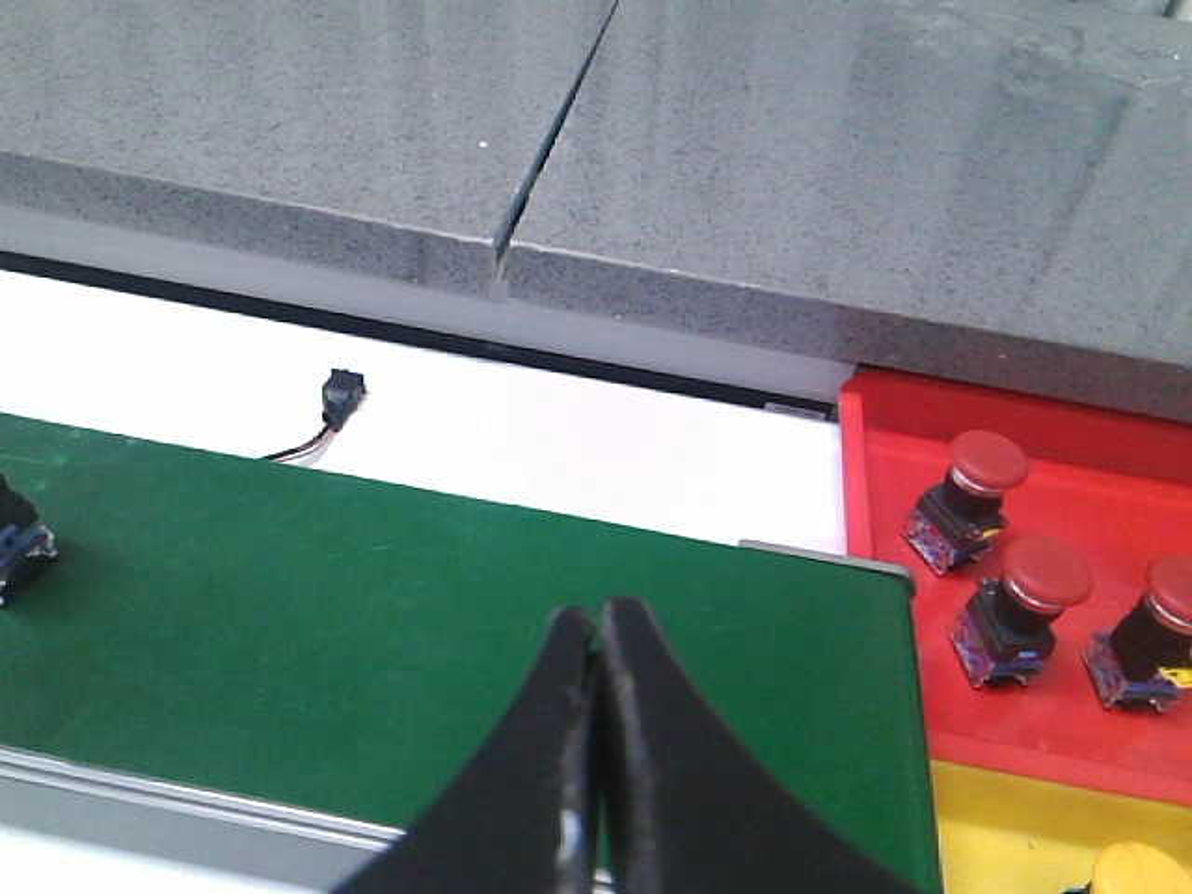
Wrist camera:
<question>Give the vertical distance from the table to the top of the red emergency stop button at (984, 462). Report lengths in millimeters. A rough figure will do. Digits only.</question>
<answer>82</answer>
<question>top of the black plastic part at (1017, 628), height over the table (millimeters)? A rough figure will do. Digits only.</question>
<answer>57</answer>
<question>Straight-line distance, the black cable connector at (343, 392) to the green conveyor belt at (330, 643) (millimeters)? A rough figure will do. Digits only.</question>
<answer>219</answer>
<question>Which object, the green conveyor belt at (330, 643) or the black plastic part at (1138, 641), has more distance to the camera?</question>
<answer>black plastic part</answer>
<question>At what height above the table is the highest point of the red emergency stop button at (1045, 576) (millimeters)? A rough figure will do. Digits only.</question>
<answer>81</answer>
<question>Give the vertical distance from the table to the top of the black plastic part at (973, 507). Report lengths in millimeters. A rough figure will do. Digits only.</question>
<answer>58</answer>
